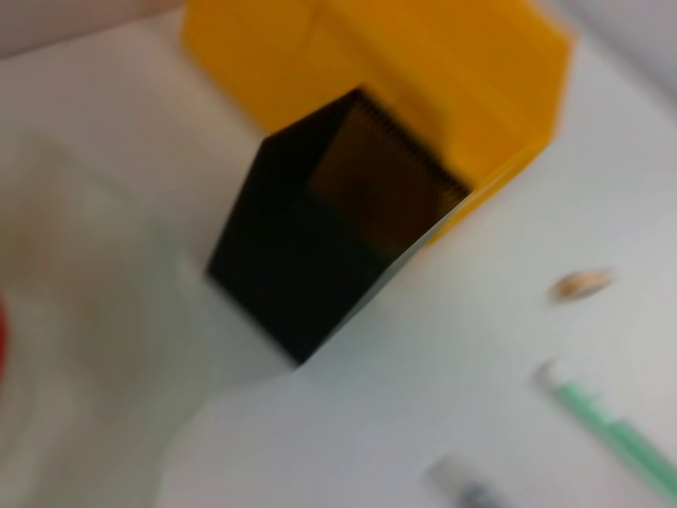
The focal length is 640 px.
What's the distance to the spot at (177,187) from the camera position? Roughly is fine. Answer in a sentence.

I'd say 36 cm.

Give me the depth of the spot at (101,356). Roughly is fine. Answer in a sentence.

It's roughly 29 cm from the lens.

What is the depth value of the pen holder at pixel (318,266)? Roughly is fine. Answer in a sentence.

It's about 28 cm away.

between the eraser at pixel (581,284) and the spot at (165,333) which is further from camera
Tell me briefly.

Farther: the eraser at pixel (581,284)

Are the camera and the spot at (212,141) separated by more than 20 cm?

yes

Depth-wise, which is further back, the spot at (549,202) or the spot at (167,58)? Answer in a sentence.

I think the spot at (549,202).

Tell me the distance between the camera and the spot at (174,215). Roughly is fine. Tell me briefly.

35 cm or so.

